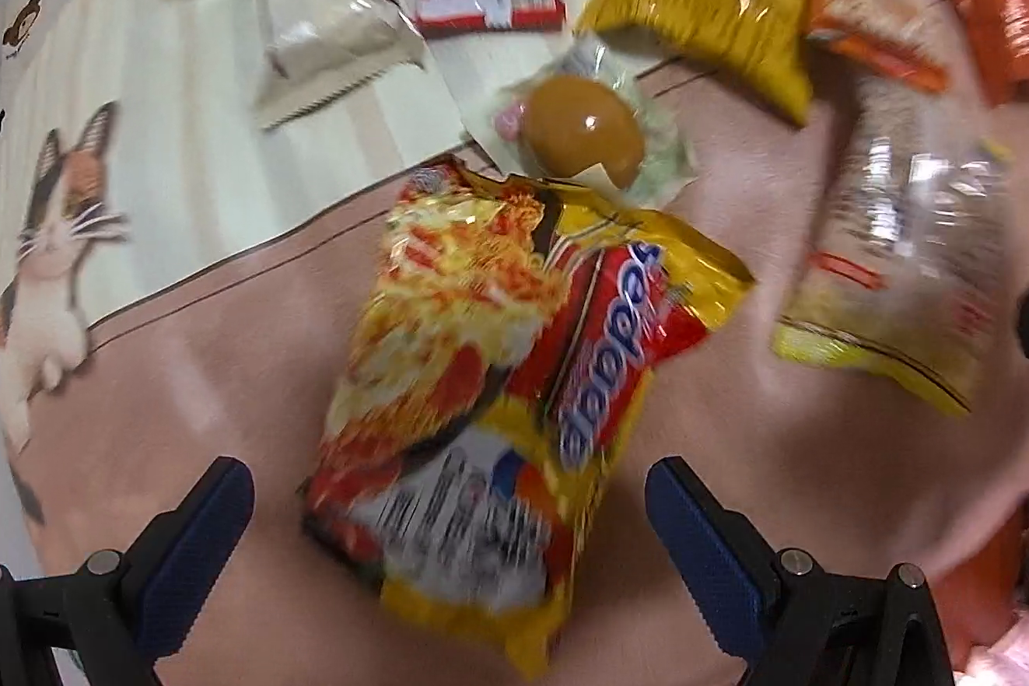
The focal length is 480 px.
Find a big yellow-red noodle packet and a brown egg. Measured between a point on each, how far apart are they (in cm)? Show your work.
Big yellow-red noodle packet: pixel (472, 519), depth ≈ 14.2 cm
Brown egg: pixel (575, 127), depth ≈ 13.8 cm
Difference in the image plane ≈ 12.8 cm
Depth difference = 14.2 − 13.8 = 0.4 cm
Total distance = √(difference in the image plane² + depth difference²) = √(12.8² + 0.4²) = 12.8 cm
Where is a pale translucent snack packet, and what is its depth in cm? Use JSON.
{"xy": [334, 21], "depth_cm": 16.4}
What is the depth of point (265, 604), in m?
0.180
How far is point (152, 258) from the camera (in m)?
0.197
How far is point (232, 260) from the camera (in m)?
0.187
